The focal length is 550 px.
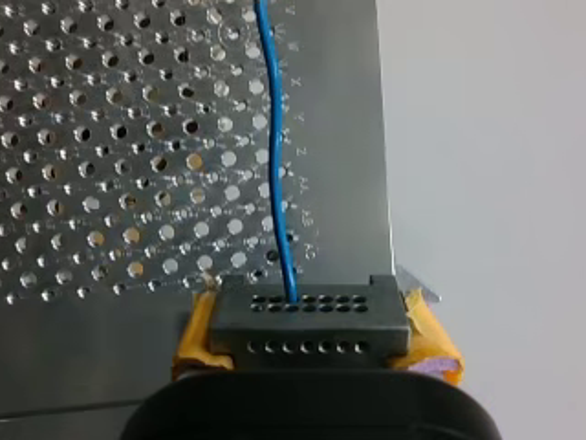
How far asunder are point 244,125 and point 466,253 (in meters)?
0.163

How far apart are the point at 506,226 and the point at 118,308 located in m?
0.247

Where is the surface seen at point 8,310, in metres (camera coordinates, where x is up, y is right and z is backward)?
(-0.052, -0.164, -0.319)

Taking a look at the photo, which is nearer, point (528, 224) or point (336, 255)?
point (336, 255)

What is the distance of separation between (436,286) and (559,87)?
14.6 centimetres

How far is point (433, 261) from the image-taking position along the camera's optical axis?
0.352 meters

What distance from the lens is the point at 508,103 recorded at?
1.131 ft

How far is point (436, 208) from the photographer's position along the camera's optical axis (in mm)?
348

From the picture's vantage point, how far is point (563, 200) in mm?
356

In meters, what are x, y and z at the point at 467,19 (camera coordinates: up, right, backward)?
(0.121, 0.105, -0.336)

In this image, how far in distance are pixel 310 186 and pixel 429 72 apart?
0.332ft

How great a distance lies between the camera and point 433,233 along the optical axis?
35.0 cm

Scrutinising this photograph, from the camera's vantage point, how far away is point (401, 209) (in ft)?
1.133

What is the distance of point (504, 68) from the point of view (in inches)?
13.45

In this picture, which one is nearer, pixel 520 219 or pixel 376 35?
pixel 376 35

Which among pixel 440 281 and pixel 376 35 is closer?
pixel 376 35

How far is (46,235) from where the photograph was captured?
318mm
